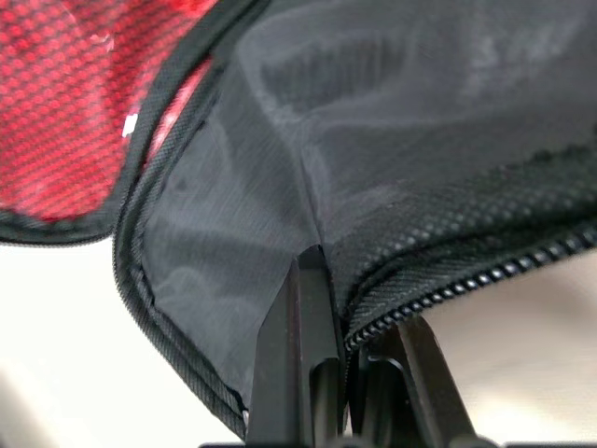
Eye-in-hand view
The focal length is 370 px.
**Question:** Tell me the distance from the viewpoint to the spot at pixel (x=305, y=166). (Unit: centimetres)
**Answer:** 10.6

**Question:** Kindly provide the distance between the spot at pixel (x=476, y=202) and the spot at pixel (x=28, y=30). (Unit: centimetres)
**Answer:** 17.1

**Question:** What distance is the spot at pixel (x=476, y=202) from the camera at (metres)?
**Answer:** 0.066

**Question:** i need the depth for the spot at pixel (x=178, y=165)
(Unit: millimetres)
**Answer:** 139

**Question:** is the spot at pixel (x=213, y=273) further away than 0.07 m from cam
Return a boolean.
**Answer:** true

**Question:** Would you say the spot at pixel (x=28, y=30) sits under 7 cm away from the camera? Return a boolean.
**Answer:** false

